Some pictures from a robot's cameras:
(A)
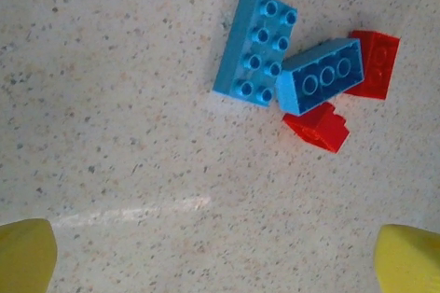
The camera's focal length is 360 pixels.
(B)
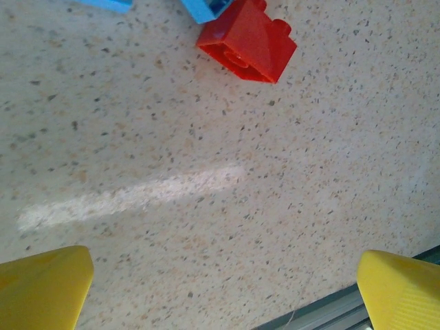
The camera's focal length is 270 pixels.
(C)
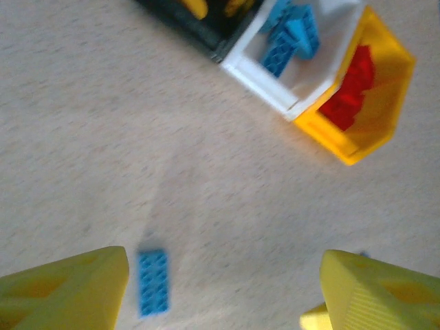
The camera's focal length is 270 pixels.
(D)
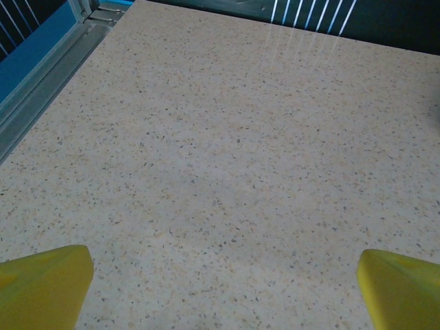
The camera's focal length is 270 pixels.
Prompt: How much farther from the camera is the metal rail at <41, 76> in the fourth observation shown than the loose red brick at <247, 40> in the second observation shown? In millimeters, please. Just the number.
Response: 266

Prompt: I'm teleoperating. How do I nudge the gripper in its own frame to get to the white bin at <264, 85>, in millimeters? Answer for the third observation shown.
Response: right 49, up 10, forward 272

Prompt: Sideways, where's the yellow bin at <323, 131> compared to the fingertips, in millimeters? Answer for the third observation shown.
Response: right 135

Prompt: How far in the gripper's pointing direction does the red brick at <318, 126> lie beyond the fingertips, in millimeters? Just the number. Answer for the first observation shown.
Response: 139

